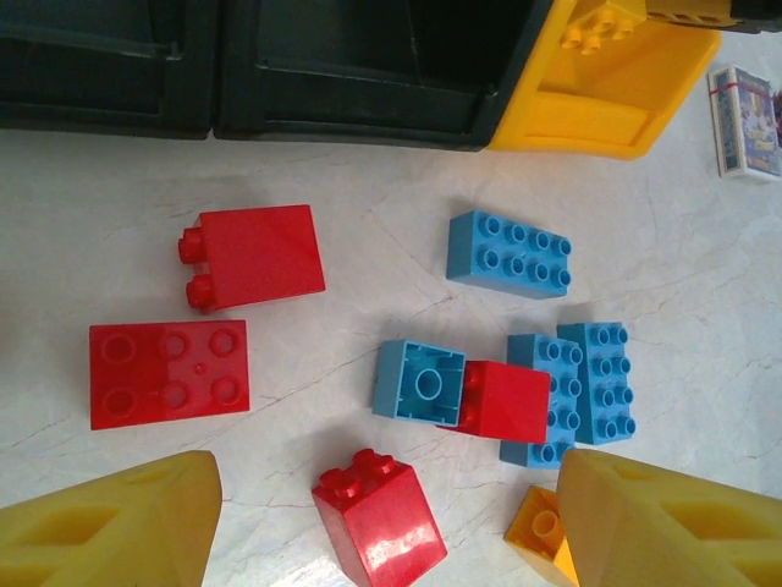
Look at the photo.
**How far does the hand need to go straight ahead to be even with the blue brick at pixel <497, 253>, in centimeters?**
14.1 cm

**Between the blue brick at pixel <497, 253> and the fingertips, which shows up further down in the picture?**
the fingertips

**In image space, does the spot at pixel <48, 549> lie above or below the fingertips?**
below

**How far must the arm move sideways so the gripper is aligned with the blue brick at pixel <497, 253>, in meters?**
0.052 m to the right

